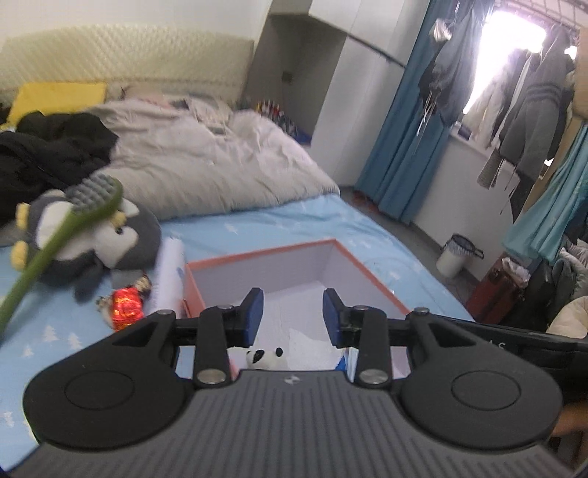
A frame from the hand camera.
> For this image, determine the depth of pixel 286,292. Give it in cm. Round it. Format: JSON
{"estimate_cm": 56}
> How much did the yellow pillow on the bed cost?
The photo can't tell me that.
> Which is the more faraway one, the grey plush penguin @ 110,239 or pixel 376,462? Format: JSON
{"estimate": "grey plush penguin @ 110,239"}
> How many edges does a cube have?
A cube has twelve edges.
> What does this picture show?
It shows a bedroom seen from behind a dark gripper, with an open box and soft toys on a bed and clothes hanging by a bright window.
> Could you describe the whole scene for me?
A bed with a pale blue sheet and rumpled bedding fills much of the room, with an open pink-edged box, plush toys and a long green brush on it. On the right, clothes hang near a bright window with a blue curtain, and a small white bin stands on the floor. Dark gripper jaws take up the bottom of the view.
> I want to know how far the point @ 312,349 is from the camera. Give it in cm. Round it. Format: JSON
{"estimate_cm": 46}
